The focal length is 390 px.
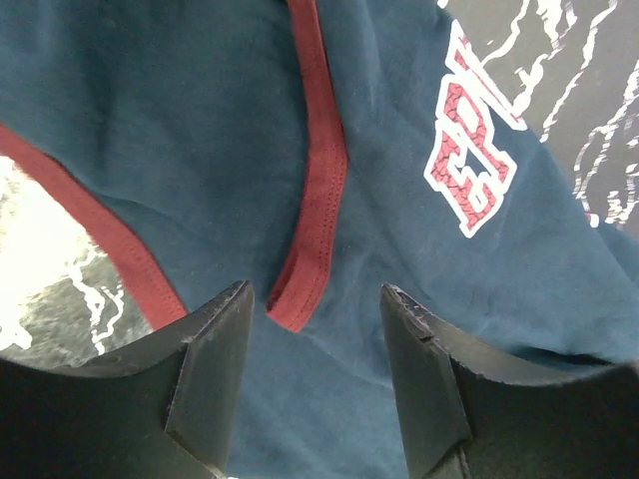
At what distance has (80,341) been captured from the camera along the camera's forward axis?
17.3cm

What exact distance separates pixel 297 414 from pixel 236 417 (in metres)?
0.03

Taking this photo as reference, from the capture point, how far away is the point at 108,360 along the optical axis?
7.2cm

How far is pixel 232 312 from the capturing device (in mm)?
116

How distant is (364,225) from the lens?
0.631 feet

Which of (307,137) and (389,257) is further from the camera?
(389,257)

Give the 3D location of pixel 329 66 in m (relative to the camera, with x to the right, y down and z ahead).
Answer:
(0.003, -0.067, 0.146)

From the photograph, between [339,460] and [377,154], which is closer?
[377,154]

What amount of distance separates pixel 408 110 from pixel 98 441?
0.477ft

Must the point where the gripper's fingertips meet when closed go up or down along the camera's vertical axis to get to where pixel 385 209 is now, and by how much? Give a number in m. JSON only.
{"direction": "up", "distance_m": 0.034}

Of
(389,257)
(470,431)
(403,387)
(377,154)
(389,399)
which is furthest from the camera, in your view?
(389,399)

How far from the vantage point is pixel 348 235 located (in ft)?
0.64

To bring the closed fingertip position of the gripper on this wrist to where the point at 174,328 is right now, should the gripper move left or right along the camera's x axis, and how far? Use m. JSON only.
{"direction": "left", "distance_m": 0.034}

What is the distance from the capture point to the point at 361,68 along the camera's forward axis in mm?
143

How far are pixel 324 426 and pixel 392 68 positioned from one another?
0.20 m

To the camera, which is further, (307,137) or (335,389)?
(335,389)

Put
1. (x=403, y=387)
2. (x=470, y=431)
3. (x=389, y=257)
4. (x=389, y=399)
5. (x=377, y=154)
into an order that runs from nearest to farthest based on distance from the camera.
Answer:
(x=470, y=431) < (x=403, y=387) < (x=377, y=154) < (x=389, y=257) < (x=389, y=399)

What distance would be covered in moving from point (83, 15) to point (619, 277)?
295mm

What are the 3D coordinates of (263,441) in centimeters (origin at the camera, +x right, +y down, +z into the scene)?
(-3.3, 11.2, 21.8)

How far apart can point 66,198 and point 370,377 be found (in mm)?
166

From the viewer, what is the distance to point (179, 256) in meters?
0.17

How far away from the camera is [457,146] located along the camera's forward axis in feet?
0.54

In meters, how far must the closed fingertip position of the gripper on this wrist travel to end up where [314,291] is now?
0.04

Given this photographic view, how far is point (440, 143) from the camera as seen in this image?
0.16 metres

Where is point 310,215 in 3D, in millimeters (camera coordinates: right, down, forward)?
(-5, -13, 182)

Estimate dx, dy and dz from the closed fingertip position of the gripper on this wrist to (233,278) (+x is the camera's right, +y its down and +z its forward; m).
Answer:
(-0.040, -0.002, 0.037)

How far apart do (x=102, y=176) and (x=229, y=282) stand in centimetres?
7.1
